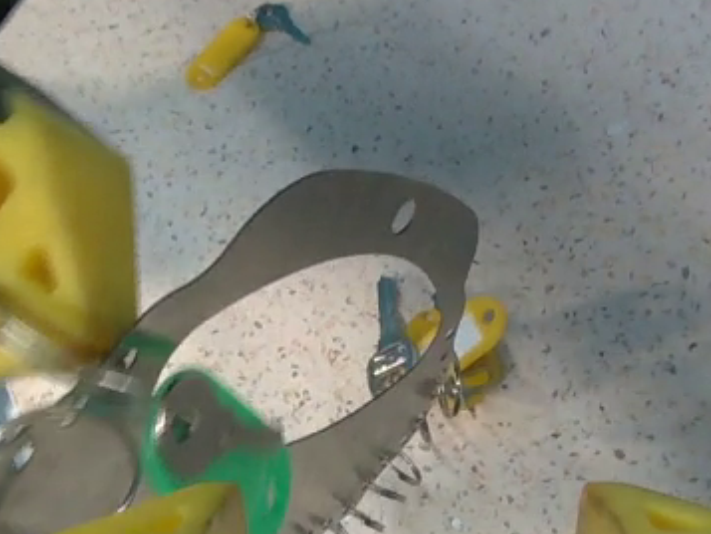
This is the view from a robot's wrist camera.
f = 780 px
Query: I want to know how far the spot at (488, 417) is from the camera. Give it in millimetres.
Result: 292 mm
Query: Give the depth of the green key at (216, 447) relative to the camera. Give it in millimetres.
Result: 128 mm
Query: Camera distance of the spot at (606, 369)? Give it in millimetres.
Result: 286 mm
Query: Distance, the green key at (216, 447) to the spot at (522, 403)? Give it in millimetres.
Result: 184 mm
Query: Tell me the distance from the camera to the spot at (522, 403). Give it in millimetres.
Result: 290 mm
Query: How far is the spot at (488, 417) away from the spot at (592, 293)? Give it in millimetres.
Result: 63 mm
